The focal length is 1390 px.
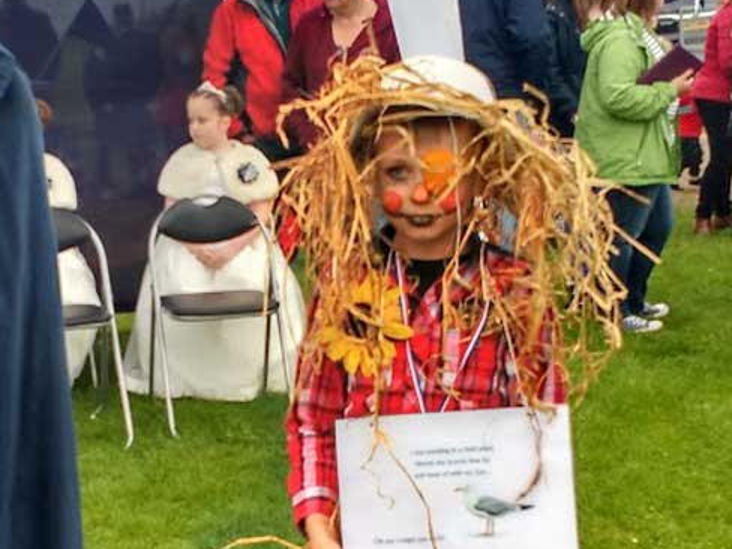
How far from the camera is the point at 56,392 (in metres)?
2.81

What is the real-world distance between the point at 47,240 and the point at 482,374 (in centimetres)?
108

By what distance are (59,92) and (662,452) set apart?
13.1 feet

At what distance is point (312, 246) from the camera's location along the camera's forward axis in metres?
2.11

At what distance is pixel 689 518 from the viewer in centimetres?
494

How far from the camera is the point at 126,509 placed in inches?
204

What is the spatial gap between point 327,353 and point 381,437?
6.1 inches

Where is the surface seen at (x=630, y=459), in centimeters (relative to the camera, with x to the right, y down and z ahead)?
(103, 73, 555)

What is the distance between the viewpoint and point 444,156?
81.6 inches

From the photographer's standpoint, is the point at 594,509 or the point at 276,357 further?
the point at 276,357

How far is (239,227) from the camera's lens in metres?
6.38

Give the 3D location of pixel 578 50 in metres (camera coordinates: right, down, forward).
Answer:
(1.18, -1.26, 8.08)

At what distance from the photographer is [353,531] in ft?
6.72

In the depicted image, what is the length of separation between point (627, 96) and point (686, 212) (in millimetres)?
5016

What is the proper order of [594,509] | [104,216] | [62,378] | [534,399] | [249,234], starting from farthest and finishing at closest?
[104,216]
[249,234]
[594,509]
[62,378]
[534,399]

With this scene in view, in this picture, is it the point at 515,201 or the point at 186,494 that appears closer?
the point at 515,201

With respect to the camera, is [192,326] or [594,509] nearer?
[594,509]

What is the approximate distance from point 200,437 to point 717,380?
2.41 m

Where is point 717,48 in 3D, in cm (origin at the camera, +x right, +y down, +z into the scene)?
(241, -155, 1000)

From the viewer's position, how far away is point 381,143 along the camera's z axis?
2094 mm

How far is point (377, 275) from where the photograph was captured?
2.08 meters

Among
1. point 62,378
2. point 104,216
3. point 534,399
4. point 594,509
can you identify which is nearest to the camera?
point 534,399

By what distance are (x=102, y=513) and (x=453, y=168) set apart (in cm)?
342
